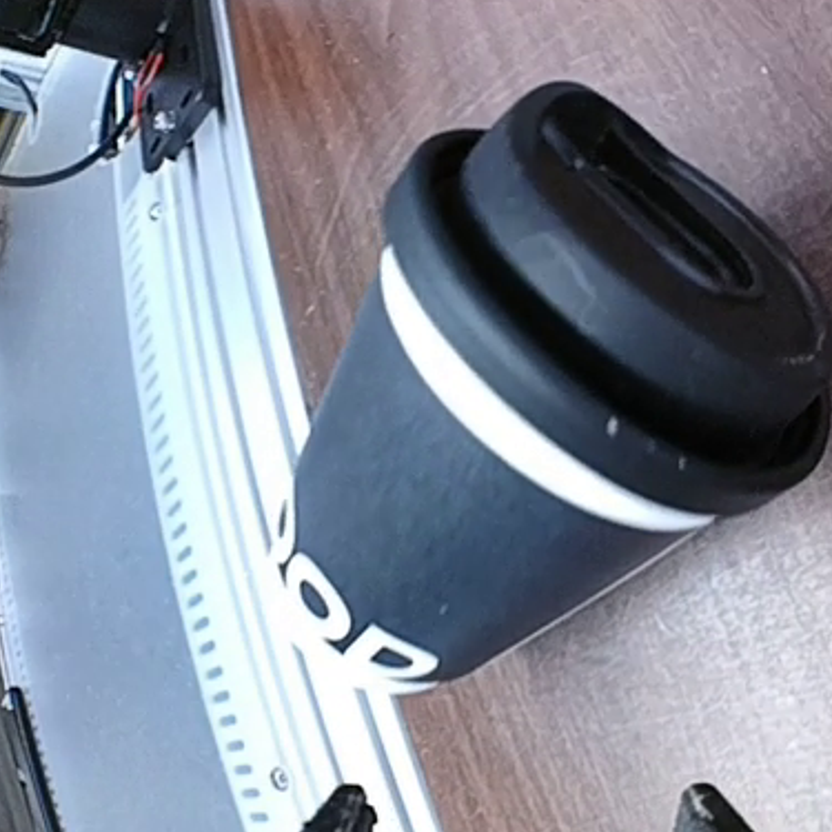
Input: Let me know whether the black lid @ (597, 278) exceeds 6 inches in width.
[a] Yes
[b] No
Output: [b]
